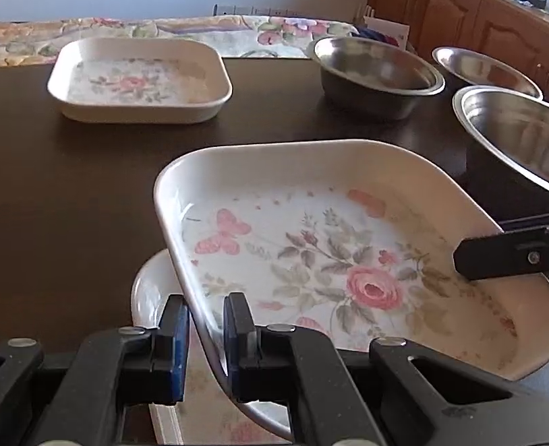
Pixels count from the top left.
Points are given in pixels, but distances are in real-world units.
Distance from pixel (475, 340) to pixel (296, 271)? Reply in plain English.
A straight line from pixel (296, 271) to pixel (475, 340) would be 7.8 centimetres long.
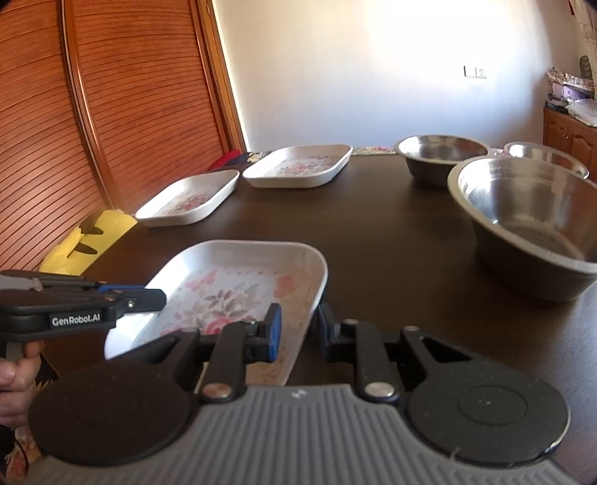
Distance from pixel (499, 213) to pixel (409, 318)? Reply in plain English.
A straight line from pixel (409, 318) to pixel (499, 213) would be 15.9 centimetres long.
